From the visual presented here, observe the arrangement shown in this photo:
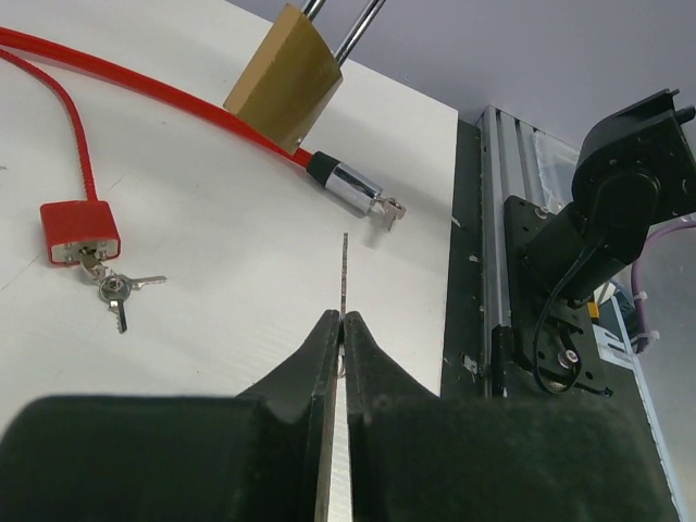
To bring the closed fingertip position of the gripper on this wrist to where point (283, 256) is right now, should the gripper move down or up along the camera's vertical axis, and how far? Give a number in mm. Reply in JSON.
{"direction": "up", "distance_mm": 26}

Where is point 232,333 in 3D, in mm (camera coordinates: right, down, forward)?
(-66, 37, 235)

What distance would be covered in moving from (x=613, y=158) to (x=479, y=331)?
15.0cm

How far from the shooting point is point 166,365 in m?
0.211

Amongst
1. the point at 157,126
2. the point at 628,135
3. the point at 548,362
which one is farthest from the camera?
the point at 157,126

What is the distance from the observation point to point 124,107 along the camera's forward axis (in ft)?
1.051

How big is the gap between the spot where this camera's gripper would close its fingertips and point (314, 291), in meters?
0.125

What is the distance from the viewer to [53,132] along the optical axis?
28.0 cm

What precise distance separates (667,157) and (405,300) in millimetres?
181

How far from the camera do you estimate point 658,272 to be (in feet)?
1.461

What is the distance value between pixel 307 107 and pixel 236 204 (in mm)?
126

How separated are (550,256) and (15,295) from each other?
343 millimetres

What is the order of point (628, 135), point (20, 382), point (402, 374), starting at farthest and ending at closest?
point (628, 135), point (20, 382), point (402, 374)

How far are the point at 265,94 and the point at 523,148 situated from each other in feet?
1.464

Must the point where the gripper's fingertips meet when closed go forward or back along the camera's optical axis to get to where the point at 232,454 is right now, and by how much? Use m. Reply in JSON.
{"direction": "back", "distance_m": 0.118}

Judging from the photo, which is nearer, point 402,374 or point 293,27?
point 402,374

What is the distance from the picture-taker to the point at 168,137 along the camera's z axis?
31.5 cm

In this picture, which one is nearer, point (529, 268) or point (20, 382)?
point (20, 382)

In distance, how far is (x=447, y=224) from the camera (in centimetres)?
37.0

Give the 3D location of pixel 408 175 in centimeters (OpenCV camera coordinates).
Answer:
(5.4, -8.6, 39.7)

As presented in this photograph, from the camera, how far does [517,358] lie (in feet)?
0.959

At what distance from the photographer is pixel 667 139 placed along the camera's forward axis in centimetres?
24.3

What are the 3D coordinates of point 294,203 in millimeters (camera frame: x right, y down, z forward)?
(-43, -47, 318)

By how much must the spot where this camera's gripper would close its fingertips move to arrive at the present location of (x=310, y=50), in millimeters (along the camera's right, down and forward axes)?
(-12, -105, 18)

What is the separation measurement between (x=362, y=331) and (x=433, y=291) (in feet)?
0.654

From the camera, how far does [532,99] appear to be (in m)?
0.560

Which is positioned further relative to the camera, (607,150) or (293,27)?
(607,150)
